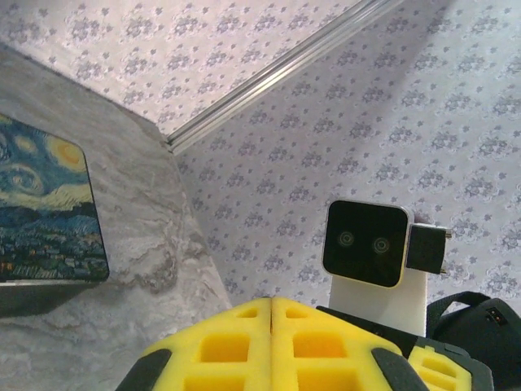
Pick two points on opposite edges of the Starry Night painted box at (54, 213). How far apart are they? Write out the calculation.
Physical size ≈ 18.4 cm
Endpoints: (54, 136), (54, 306)
Size in pixels = 306 − 136 = 170 px
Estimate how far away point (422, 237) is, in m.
0.156
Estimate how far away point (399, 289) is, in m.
0.162
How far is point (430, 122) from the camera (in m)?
0.683
